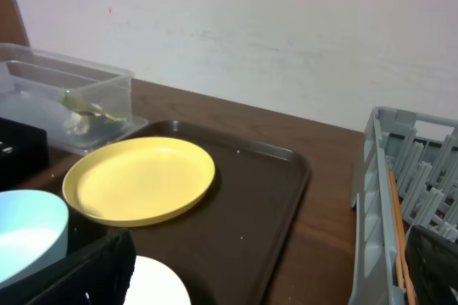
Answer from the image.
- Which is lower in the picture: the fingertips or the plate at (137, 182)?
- the fingertips
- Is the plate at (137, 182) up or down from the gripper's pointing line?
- down
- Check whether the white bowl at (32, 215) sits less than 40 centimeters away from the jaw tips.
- yep
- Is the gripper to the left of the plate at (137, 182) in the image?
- nope
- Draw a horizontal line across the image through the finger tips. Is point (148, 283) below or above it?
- below
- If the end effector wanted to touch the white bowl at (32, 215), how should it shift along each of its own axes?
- left by 23.2 centimeters, down by 10.0 centimeters and forward by 14.7 centimeters
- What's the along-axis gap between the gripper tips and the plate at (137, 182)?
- approx. 25.0 centimeters
